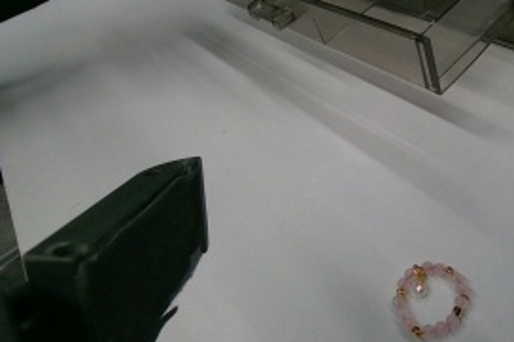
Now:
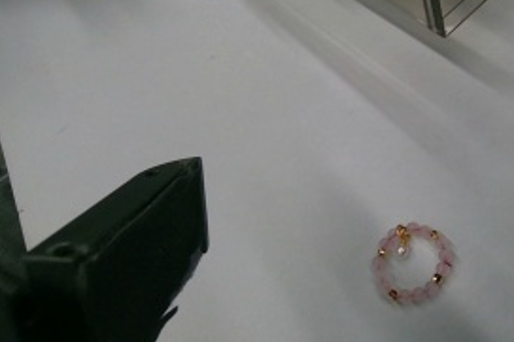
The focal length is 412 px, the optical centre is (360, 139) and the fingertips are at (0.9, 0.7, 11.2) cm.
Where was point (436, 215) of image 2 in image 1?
[448, 254]
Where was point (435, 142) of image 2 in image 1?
[440, 189]
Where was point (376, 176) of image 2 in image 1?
[388, 223]
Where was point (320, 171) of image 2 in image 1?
[333, 222]
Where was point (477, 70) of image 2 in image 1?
[470, 126]
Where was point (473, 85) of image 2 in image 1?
[468, 138]
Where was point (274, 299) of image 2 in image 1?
out of view
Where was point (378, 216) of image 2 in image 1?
[393, 259]
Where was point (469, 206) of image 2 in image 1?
[479, 243]
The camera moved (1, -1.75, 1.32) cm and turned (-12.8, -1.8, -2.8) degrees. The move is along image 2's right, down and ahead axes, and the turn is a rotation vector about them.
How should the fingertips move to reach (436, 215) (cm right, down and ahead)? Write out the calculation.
Same point in image 1: (448, 254)
Lens distortion: small
Without the rotation = (448, 254) rotated by (12.8, 1.8, 2.8) degrees = (455, 164)
Shift in y = 164 − 215 = -51 px
Pixels from centre = 164 − 139 = 25 px
Depth = (focal length × move down − pixels from centre × move ahead) / shift = (412 × (-1.75) − 25 × 1.32) / (-51) = (-721 − 33) / (-51) = -754 / (-51) = 14.8 cm
Right of the camera = (x − centre x) × depth / focal length = (436 − 360) × 14.8 / 412 = 2.7 cm
Down from the camera = (y − centre y) × depth / focal length = (215 − 139) × 14.8 / 412 = 2.7 cm
From the fingertips = (right, down, depth) − fingertips = (2.7, 2.7, 14.8) − (0.9, 0.7, 11.2) = (1.8, 2.0, 3.6) cm
If I closed now, would that point be between the fingertips? no
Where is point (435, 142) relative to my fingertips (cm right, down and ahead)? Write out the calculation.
Same point in image 1: (440, 189)
Lens distortion: small
Without the rotation = (440, 189) rotated by (12.8, 1.8, 2.8) degrees = (453, 101)
Shift in y = 101 − 142 = -41 px
Pixels from centre = 101 − 139 = -38 px
Depth = (focal length × move down − pixels from centre × move ahead) / shift = (412 × (-1.75) − (-38) × 1.32) / (-41) = (-721 − (-50.16)) / (-41) = -670.84 / (-41) = 16.4 cm
Right of the camera = (x − centre x) × depth / focal length = (435 − 360) × 16.4 / 412 = 3.0 cm
Down from the camera = (y − centre y) × depth / focal length = (142 − 139) × 16.4 / 412 = 0.1 cm
From the fingertips = (right, down, depth) − fingertips = (3.0, 0.1, 16.4) − (0.9, 0.7, 11.2) = (2.1, -0.6, 5.2) cm
If I closed now, would that point be between the fingertips? no
